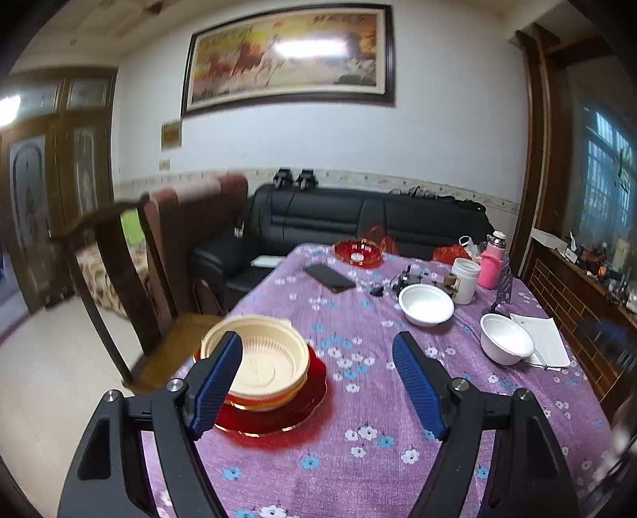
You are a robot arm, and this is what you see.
From this vantage point, how far off is the white mug at <466, 279> (centimeters)? Just the number. -> 55.9
I'd like to know the distance between the pink bottle at <491, 263> and the purple flowered tablecloth at <358, 458>. Measure in centimeters. Just the number. -> 68.1
distance the spot at <438, 325> and the black sofa at <358, 217>
Measure in centimeters. Just the number. -> 120.6
For the red plate at <275, 414> and the cream plastic bowl at <265, 359>, which is farther from the camera? -> cream plastic bowl
Along the viewing direction, how far away is the spot at <438, 325> (centimeters)? Just the number. -> 50.5
Is the dark phone at <329, 278> at less than 30 centimeters from the camera? Write 1 for yes and 0 for no. -> 0
what is distance of the wooden chair at <120, 279> to the camera
Measure in centimeters. Just the number. -> 58.2
Tell me by how much the black sofa at <358, 217> is farther from the camera than the purple flowered tablecloth at <358, 458>. Measure in centimeters. Just the number. -> 136.8
